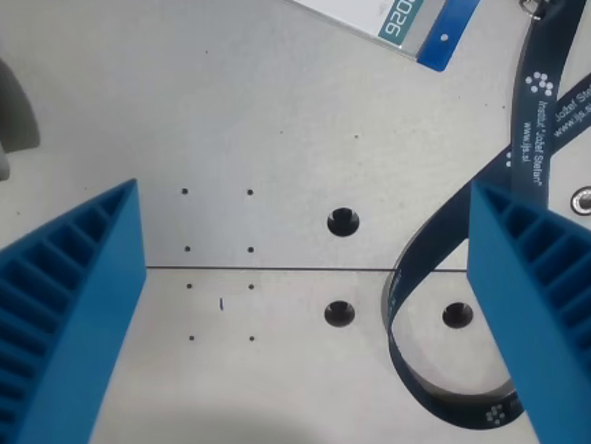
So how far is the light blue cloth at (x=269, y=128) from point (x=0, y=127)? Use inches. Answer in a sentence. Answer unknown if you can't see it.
unknown
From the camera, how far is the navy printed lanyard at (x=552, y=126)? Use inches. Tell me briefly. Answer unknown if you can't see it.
Looks like 16.9 inches.
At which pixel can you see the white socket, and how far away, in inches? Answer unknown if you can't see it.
unknown
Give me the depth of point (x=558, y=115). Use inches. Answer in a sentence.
I'd estimate 16.9 inches.
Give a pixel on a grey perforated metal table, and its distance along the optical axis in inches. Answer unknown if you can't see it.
(x=265, y=85), 16.8 inches
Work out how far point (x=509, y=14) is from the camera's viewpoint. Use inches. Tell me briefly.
Approximately 16.1 inches.
